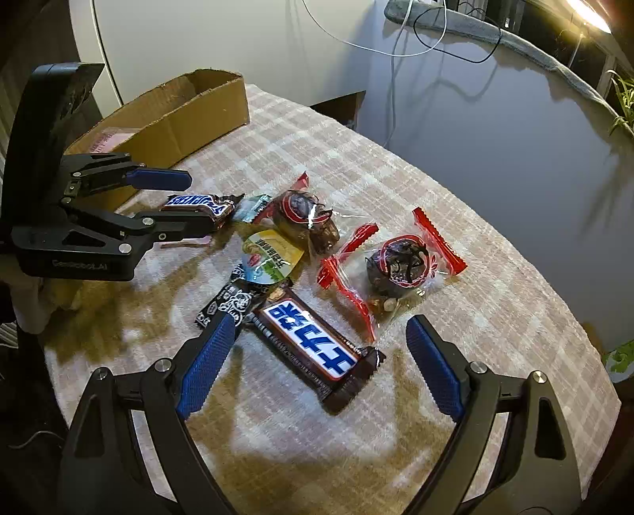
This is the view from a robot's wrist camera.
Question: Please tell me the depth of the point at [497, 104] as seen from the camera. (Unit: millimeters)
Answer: about 353 millimeters

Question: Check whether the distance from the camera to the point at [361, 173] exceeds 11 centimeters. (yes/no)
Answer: yes

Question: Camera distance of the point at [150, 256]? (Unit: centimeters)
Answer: about 16.7 centimeters

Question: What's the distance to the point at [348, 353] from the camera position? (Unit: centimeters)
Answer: about 11.8 centimeters

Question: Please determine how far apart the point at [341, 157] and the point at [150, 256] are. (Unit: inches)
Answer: about 7.7 inches

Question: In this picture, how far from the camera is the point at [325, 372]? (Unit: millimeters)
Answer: about 112 millimeters

